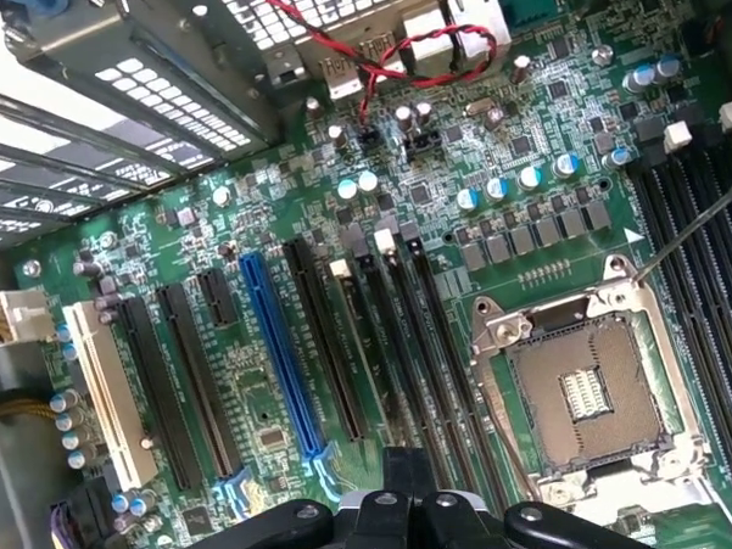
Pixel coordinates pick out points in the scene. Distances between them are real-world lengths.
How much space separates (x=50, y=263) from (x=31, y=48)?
148 millimetres

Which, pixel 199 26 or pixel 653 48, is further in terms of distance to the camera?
pixel 653 48

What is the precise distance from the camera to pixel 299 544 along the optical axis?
9.3 centimetres

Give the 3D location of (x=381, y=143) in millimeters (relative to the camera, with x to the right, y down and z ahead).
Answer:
(7, -56, 205)

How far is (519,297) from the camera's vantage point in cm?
20.1

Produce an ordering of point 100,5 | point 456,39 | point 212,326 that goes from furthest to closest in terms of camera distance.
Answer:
point 212,326
point 456,39
point 100,5

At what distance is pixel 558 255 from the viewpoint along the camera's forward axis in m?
0.199

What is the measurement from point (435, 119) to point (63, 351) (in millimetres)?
196

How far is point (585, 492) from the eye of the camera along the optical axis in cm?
19.4

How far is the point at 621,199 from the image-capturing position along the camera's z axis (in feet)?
0.640

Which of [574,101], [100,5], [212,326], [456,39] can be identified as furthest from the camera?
[212,326]

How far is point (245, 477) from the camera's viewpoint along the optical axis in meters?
0.213

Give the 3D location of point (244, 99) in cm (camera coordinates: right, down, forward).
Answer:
(-4.5, -6.4, 17.6)

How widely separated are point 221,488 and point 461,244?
14.6 cm

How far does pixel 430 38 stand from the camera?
0.572 feet

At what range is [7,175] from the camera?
0.160 m

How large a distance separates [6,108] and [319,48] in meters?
0.104

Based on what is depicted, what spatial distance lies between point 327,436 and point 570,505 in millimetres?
106

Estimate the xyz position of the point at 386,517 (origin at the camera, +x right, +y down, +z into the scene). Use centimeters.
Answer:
(0.4, 4.9, 9.6)

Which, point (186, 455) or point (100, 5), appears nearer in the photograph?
point (100, 5)

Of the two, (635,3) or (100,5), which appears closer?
(100,5)

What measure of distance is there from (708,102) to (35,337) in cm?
30.3

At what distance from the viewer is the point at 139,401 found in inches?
8.74
